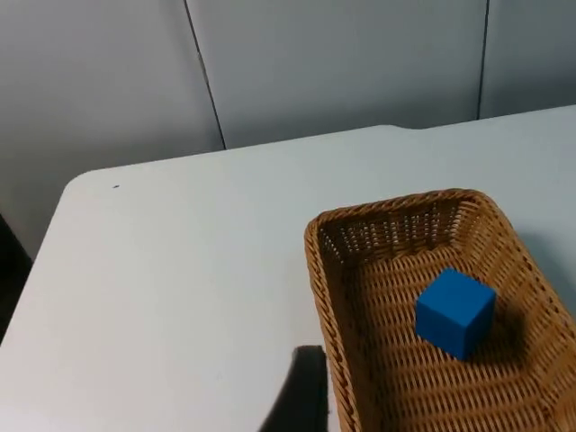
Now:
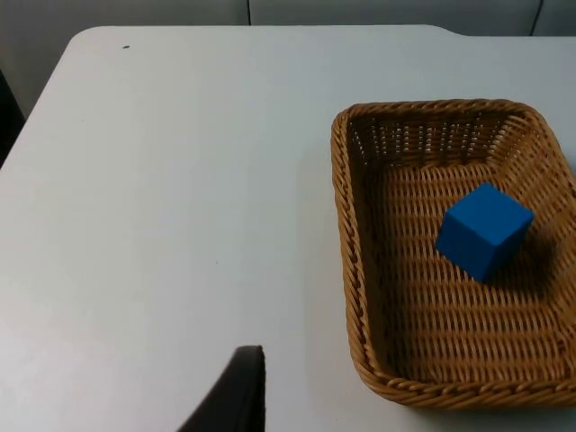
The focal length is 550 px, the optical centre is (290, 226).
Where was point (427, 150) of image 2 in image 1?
[395, 242]
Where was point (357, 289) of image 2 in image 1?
[345, 387]
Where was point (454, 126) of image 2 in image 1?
[414, 218]
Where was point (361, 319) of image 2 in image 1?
[352, 416]
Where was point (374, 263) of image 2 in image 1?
[362, 357]
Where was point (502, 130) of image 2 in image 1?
[458, 214]
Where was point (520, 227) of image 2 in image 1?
[485, 305]
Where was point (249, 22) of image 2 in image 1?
[224, 146]
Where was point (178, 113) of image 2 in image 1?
[167, 241]
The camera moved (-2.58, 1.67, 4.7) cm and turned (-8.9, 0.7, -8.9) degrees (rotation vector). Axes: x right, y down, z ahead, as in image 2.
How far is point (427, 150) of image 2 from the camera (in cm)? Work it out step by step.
Same point in image 1: (395, 242)
Lens distortion: small
With the camera's turn undone = (395, 242) rotated by (8.9, -0.7, 8.9) degrees = (392, 172)
Parallax in x = 392 − 427 = -35 px
Pixels from centre = 392 − 290 = 102 px
Depth = (focal length × move right − pixels from centre × move ahead) ÷ parallax = (550 × (-2.58) − 102 × 4.7) ÷ (-35) = (-1419 − 479.4) ÷ (-35) = -1898.4 ÷ (-35) = 54.2 cm
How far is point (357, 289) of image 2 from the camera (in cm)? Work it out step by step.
Same point in image 1: (345, 387)
Lens distortion: small
With the camera's turn undone = (345, 387) rotated by (8.9, -0.7, 8.9) degrees = (318, 304)
Parallax in x = 318 − 357 = -39 px
Pixels from centre = 318 − 290 = 28 px
Depth = (focal length × move right − pixels from centre × move ahead) ÷ parallax = (550 × (-2.58) − 28 × 4.7) ÷ (-39) = (-1419 − 131.6) ÷ (-39) = -1550.6 ÷ (-39) = 39.8 cm
